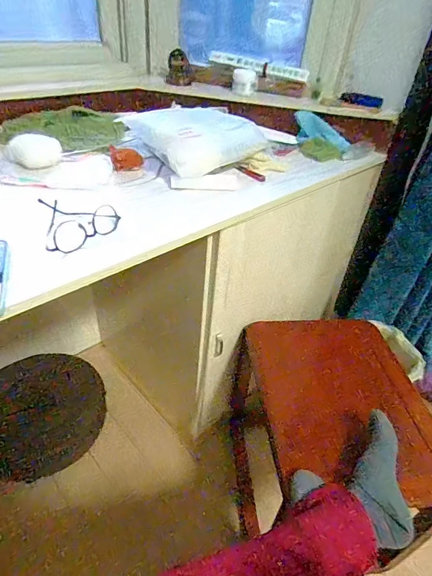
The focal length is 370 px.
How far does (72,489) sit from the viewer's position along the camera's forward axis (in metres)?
1.141

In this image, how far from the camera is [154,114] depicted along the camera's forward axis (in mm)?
810

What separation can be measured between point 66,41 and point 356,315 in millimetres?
1280

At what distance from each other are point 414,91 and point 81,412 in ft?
4.426

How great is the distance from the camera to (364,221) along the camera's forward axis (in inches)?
48.62

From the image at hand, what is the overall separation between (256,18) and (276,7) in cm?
7.5

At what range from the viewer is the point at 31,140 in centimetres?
83.1

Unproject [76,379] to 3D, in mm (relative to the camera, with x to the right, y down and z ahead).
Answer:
(-469, 306, 1244)

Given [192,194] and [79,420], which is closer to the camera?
[192,194]

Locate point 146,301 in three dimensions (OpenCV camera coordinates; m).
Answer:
(-0.266, 0.052, 1.427)

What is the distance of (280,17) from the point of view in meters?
1.078

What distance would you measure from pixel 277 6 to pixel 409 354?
114.3 cm

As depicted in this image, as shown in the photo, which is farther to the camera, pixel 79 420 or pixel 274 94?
pixel 79 420

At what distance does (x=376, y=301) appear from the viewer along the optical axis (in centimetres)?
130.4

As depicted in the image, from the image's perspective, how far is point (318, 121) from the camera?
3.430 feet

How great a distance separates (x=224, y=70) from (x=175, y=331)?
2.935ft

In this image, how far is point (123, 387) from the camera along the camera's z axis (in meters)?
1.456

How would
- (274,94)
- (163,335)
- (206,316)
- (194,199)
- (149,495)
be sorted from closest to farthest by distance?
1. (194,199)
2. (206,316)
3. (274,94)
4. (149,495)
5. (163,335)

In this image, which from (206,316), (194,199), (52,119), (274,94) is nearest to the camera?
(194,199)

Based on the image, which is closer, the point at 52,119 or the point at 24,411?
the point at 52,119

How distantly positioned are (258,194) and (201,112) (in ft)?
0.856

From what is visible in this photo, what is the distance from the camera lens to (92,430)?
1.213m

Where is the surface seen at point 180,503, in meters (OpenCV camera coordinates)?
(-0.116, 0.713, 1.225)
